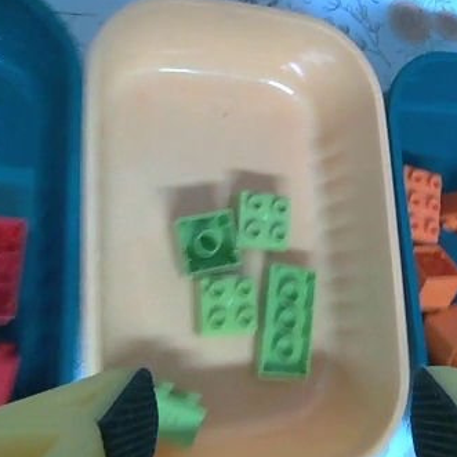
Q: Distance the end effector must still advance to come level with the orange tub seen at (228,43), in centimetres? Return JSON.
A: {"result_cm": 25}
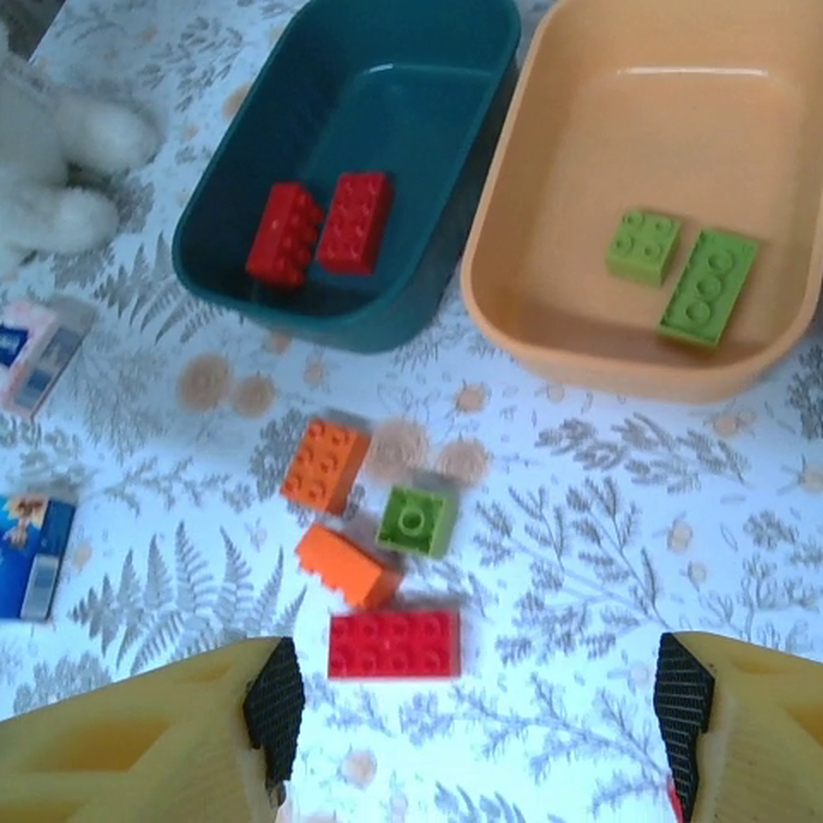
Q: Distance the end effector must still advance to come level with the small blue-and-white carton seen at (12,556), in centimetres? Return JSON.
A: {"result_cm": 25}
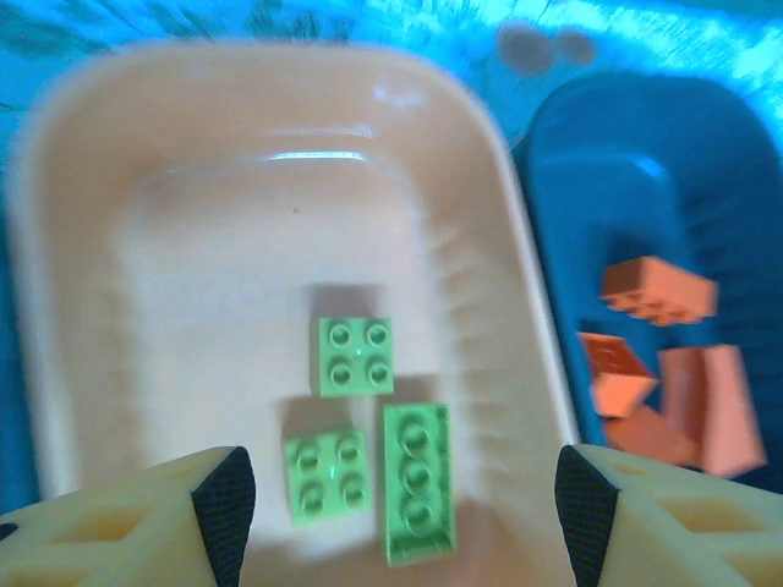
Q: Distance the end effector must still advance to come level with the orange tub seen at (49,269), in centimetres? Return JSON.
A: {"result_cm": 5}
